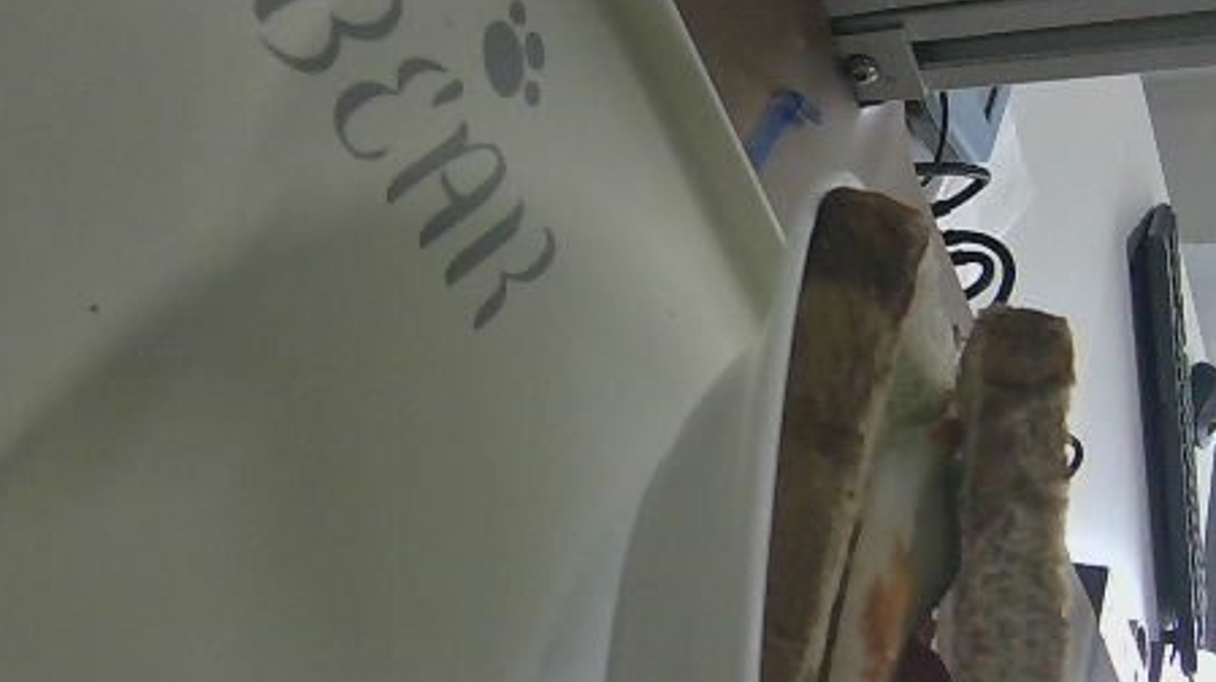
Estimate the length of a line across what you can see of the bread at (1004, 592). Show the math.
Real span ≈ 1.7 cm
Opposite edges: (951, 590), (1070, 595)
Apparent span = √((1070 − 951)² + (595 − 590)²) = 119 px
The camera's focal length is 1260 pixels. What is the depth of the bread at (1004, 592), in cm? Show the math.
Distance from the camera = focal length × real span / apparent span = 1260 × 1.7 / 119 = 18.0 cm
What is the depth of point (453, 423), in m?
0.229
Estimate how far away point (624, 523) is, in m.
0.274
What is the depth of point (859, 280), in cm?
20.4
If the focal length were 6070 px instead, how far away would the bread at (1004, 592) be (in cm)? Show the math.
Distance from the camera = focal length × real span / apparent span = 6070 × 1.7 / 119 = 86.7 cm
